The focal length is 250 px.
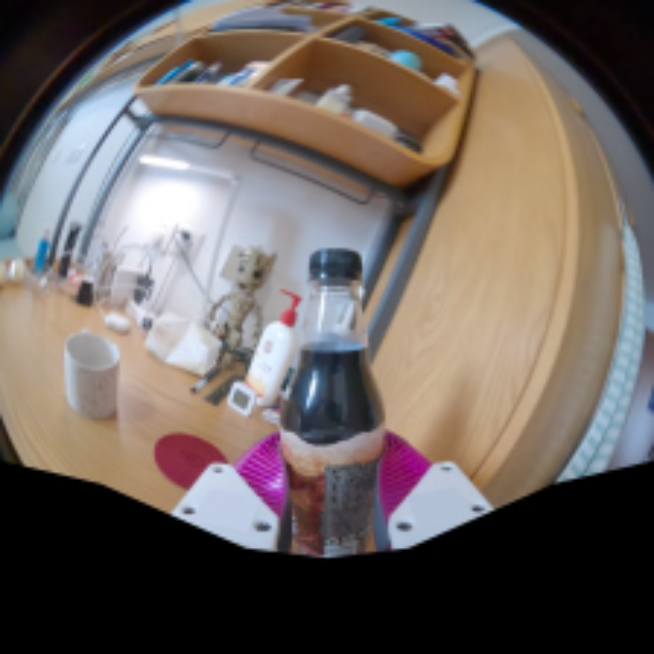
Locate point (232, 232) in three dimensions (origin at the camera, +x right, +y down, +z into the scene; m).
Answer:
(-0.249, -0.241, 0.594)

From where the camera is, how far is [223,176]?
559 millimetres

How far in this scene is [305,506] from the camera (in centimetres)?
10.2

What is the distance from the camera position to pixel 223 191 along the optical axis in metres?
0.568

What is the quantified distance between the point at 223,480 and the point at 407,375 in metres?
0.331

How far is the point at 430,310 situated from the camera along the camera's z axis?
1.220ft

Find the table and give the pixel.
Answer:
(74, 433)

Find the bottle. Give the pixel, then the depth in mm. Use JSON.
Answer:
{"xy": [331, 410], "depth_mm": 99}

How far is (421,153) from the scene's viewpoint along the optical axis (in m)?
0.389

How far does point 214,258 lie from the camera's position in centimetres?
54.0

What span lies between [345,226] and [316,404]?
61.8cm

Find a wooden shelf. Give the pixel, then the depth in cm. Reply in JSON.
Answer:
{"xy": [308, 118], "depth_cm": 36.0}

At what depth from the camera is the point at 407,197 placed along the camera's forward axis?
1.765 ft

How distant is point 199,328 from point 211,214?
33.7 centimetres

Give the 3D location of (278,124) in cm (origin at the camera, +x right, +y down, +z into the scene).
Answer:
(-10.6, -42.8, 40.5)

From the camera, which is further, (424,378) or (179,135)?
(179,135)

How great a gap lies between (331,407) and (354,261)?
0.203ft

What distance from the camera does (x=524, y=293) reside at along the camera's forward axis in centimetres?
20.0

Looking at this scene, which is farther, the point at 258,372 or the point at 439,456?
the point at 258,372

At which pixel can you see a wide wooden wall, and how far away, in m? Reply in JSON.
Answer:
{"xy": [526, 264], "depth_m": 0.204}

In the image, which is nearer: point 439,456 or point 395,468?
point 395,468

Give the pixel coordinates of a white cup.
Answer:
[91,372]
